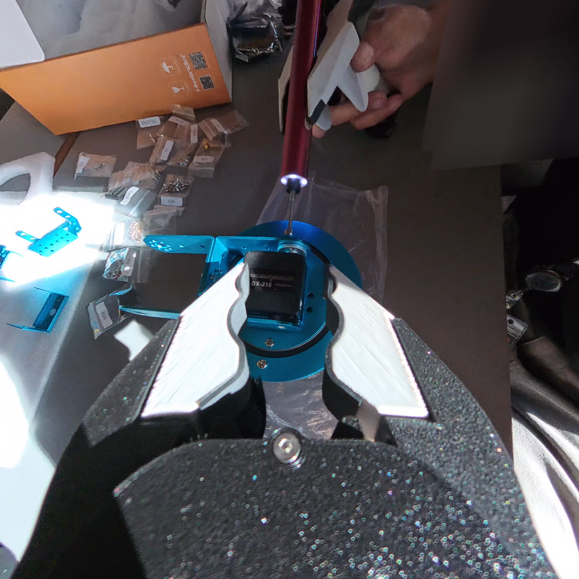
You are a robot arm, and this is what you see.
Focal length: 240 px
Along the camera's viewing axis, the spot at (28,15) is thirty-five centimetres out.
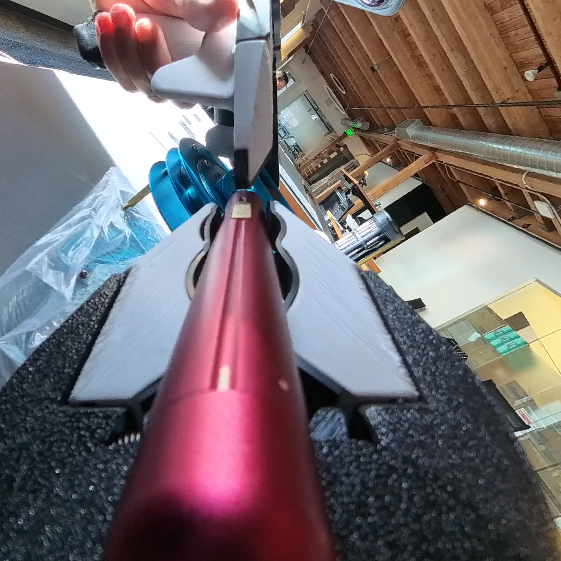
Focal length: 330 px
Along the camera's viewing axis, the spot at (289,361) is seven centimetres out.
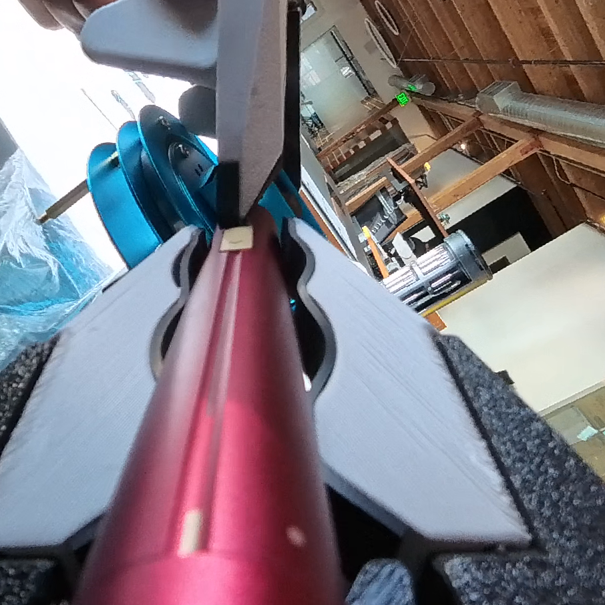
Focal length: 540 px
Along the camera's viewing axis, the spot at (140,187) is eighteen centimetres out.
